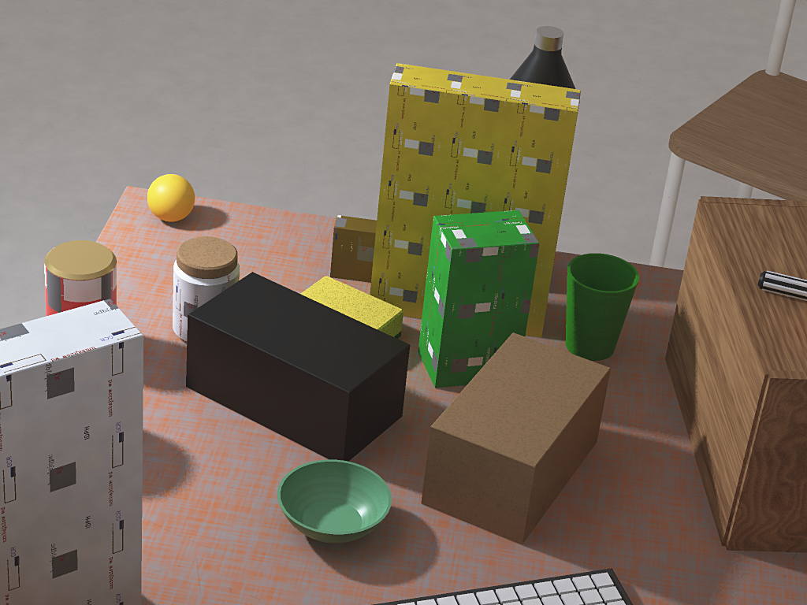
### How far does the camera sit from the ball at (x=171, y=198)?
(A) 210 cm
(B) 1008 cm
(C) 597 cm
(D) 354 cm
A

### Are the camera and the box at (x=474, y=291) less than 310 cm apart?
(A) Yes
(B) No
A

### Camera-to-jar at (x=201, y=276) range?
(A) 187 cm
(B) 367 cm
A

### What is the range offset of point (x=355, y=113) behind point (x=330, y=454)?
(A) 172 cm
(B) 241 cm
B

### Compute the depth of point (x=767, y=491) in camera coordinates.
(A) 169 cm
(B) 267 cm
A

